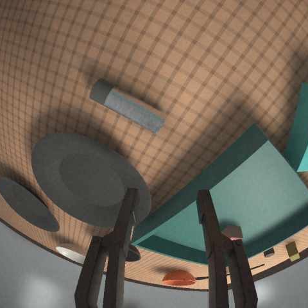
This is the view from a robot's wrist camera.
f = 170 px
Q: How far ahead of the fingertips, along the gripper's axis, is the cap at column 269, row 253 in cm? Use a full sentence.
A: The axial distance from the jaws to the cap at column 269, row 253 is 3.5 cm.
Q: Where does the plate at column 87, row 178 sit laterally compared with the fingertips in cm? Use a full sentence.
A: The sideways correction needed to align the end effector with the plate at column 87, row 178 is 11.3 cm left.
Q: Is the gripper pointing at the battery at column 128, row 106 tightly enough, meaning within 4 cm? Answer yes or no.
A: No.
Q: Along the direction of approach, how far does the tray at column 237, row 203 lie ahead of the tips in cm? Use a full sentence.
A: Only counting the approach direction, the tray at column 237, row 203 is forward of the fingertip plane by 4.6 cm.
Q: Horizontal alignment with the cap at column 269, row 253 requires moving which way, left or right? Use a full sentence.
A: Aligning the TCP with the cap at column 269, row 253 requires a shift to the right.
